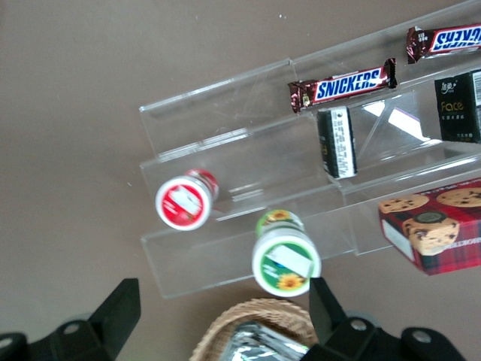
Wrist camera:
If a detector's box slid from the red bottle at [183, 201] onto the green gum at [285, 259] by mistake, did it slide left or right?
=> Right
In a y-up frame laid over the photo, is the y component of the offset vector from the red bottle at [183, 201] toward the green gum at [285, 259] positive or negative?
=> Negative
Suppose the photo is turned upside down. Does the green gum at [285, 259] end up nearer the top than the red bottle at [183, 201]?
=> Yes
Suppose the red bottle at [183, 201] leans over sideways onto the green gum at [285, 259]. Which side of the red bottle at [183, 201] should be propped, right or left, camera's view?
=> Right
